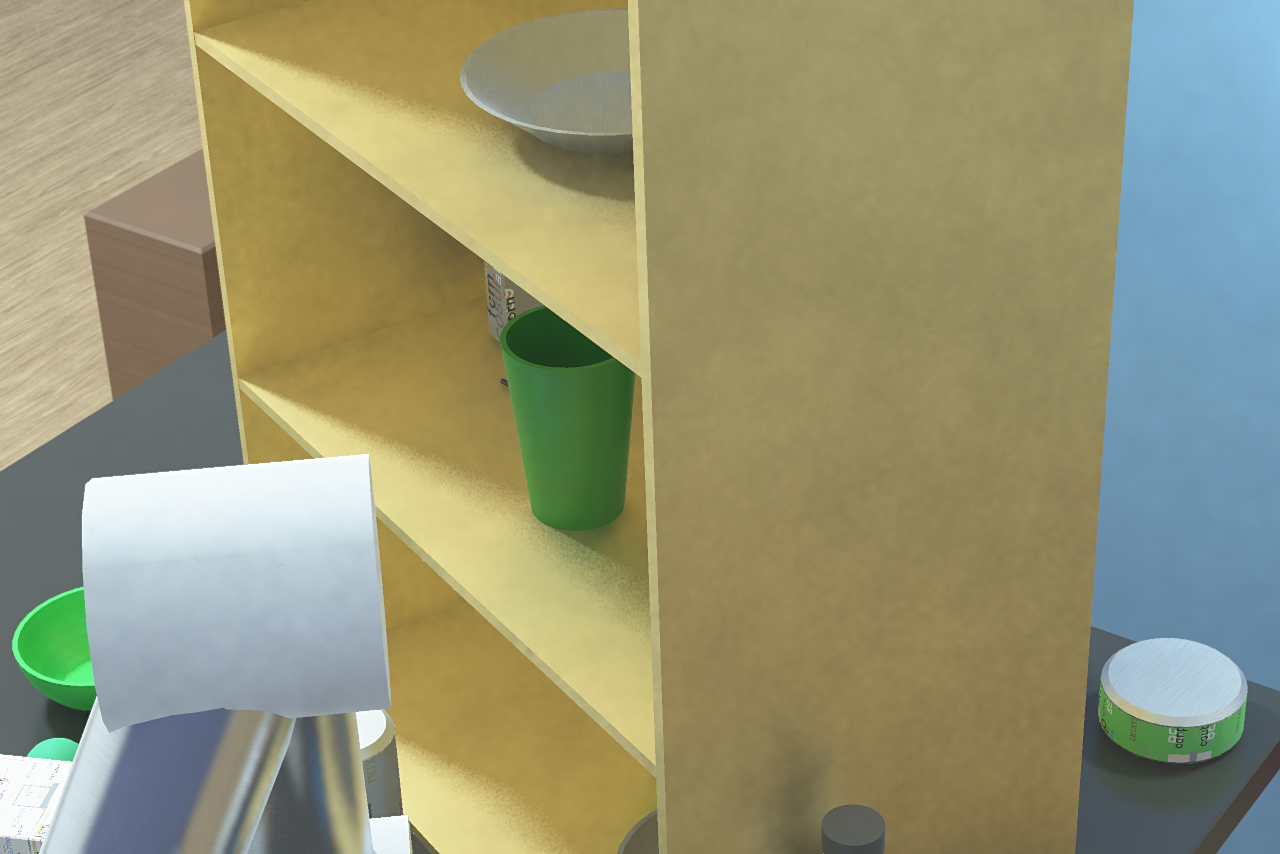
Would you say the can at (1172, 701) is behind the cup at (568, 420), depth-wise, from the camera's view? Yes
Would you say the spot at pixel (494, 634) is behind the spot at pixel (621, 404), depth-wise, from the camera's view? Yes
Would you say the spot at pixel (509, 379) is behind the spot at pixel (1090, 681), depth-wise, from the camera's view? No
